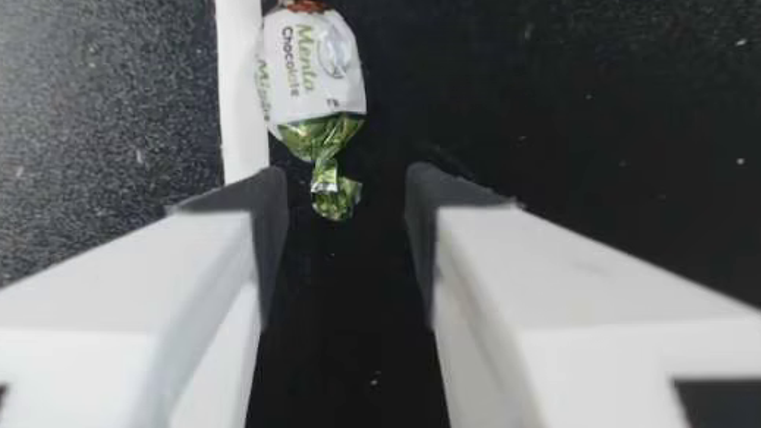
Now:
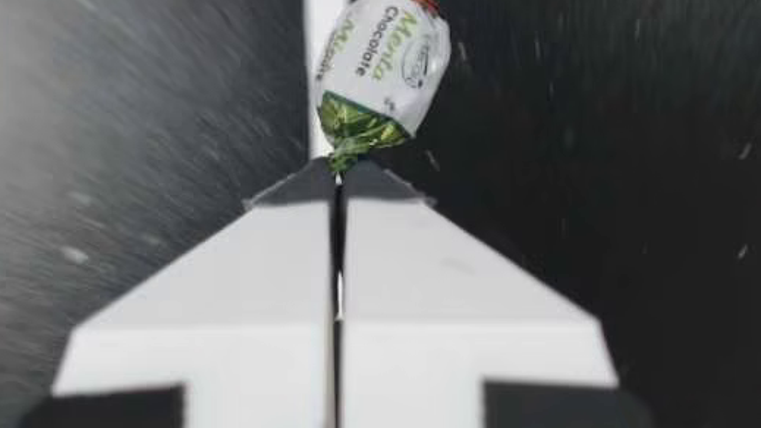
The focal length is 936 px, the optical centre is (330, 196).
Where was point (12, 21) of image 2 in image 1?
out of view
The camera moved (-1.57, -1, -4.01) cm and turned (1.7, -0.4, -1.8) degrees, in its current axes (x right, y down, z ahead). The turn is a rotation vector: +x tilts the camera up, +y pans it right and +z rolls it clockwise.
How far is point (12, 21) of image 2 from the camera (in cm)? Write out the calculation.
Same point in image 1: out of view, so can't triangulate
Depth by eye ≈ 22.9 cm
